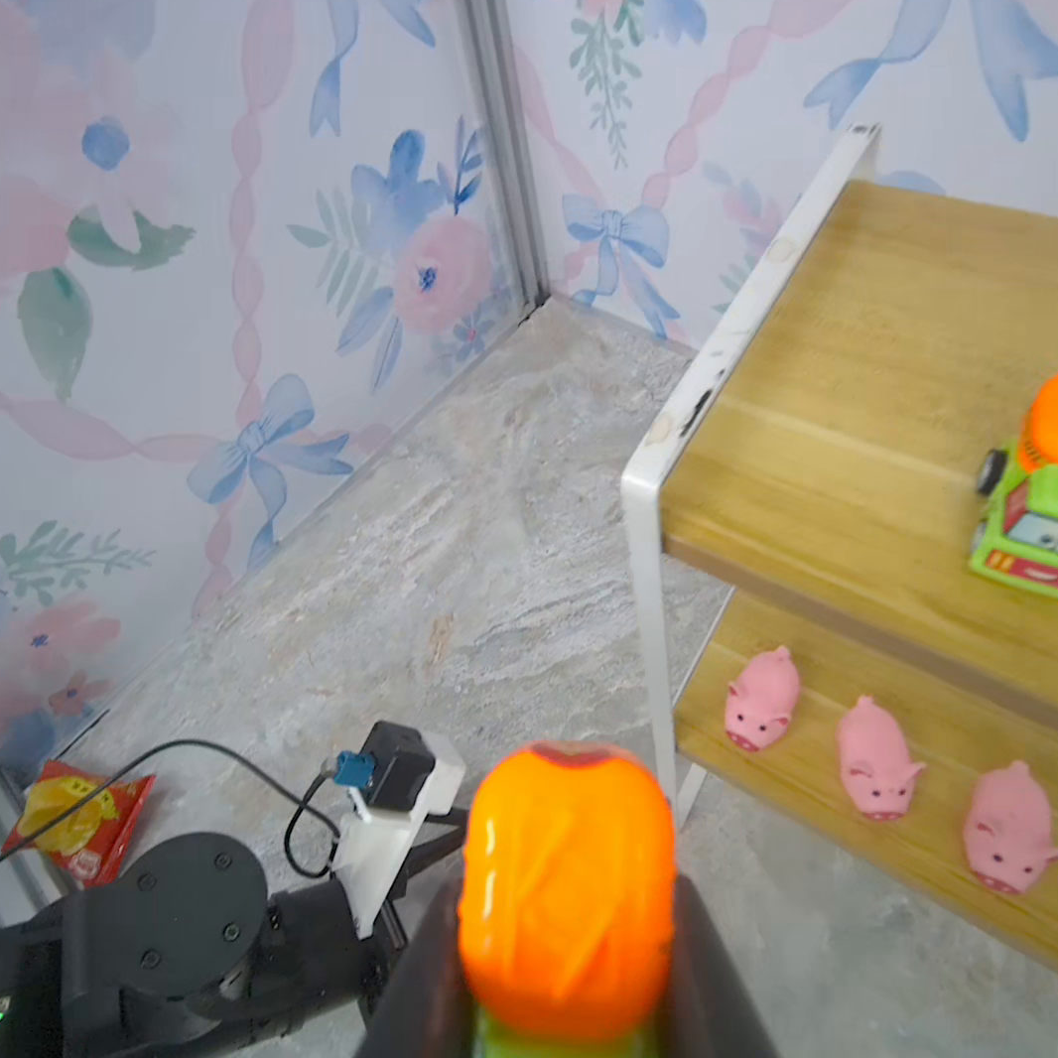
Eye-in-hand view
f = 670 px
<question>How far away from the viewer does the tiny pink plastic pigs sit (metres)?</question>
<answer>I'd say 0.301 m.</answer>
<question>Does the tiny pink plastic pigs fit in 0.02 m of space side to side? (yes/no)</question>
<answer>no</answer>
